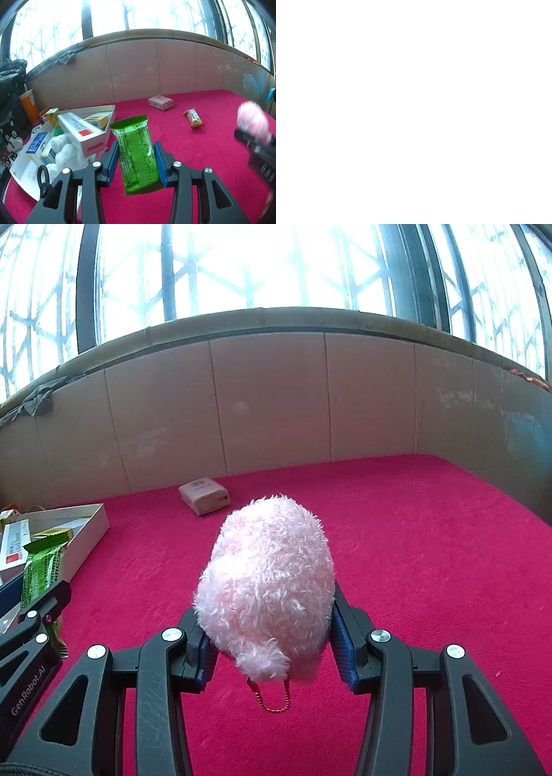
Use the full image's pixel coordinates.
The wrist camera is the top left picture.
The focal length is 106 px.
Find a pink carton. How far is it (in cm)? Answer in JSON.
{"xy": [160, 101], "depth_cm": 32.1}
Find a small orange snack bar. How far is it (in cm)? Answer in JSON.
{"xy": [194, 118], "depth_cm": 23.0}
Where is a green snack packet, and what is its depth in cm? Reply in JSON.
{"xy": [138, 155], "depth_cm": 10.3}
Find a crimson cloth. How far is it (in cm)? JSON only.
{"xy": [198, 146], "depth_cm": 18.1}
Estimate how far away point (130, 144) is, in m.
0.109
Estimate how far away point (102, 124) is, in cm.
21.4
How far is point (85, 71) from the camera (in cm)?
36.2
